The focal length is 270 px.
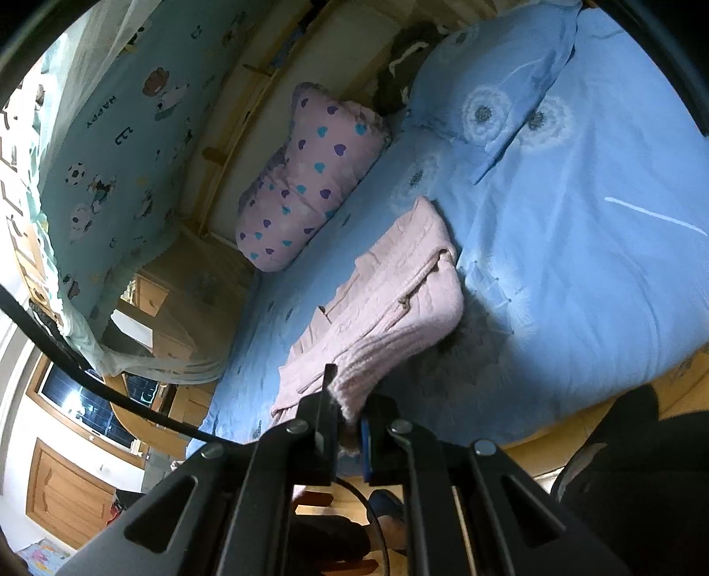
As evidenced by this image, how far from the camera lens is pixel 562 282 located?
170mm

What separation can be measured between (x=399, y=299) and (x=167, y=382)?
1.322 meters

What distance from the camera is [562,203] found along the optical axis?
0.187 meters

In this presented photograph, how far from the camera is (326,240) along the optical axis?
935 millimetres

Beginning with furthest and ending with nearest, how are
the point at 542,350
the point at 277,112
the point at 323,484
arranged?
the point at 277,112 → the point at 542,350 → the point at 323,484

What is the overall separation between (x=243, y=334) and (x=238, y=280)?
0.520 meters

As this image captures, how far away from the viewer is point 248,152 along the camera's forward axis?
1336 mm

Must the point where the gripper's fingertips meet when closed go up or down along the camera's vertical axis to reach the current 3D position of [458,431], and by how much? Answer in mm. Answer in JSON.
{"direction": "down", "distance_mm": 78}

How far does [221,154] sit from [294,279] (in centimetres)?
97.3

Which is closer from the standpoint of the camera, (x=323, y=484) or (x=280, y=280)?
(x=323, y=484)

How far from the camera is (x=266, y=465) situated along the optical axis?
0.061m

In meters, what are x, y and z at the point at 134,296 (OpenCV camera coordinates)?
(-1.513, -0.039, 1.544)

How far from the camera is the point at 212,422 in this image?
112.3 centimetres

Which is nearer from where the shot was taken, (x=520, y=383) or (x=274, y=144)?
(x=520, y=383)

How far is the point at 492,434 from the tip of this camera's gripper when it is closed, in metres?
0.150

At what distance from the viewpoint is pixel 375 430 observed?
0.268 ft

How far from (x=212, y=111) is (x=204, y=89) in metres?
0.426

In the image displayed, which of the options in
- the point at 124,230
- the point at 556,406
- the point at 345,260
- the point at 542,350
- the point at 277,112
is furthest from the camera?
the point at 277,112

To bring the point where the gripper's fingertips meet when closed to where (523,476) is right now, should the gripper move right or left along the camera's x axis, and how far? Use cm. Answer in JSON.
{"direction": "right", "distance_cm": 4.7}

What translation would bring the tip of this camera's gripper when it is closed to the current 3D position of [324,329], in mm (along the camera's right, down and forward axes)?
(-37, 17, 402)

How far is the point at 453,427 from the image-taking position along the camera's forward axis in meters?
0.212

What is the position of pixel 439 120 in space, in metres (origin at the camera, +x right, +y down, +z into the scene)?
(0.216, -0.405, 0.480)

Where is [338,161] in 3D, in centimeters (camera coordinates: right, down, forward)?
(-1.5, -47.5, 83.0)

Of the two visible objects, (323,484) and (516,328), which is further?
(516,328)

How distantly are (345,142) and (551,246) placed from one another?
777mm

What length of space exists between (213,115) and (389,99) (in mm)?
967

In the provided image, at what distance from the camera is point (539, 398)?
157 millimetres
